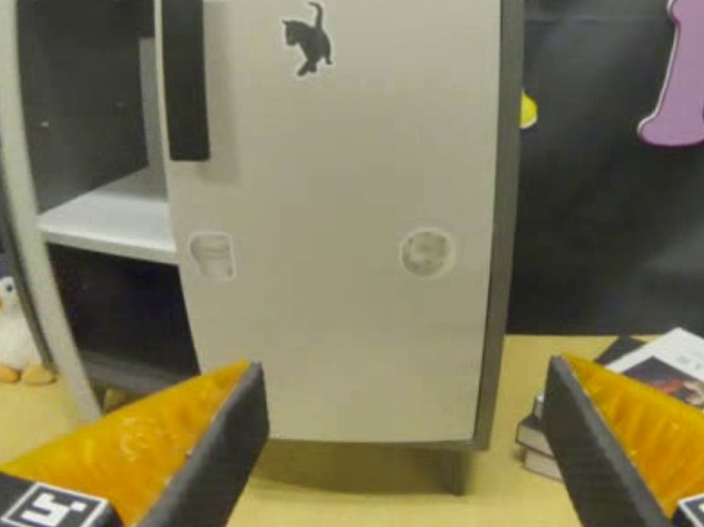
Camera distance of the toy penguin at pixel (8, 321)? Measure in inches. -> 29 inches
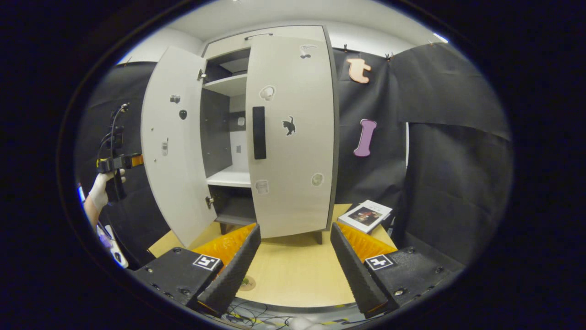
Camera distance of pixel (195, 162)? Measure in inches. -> 18 inches
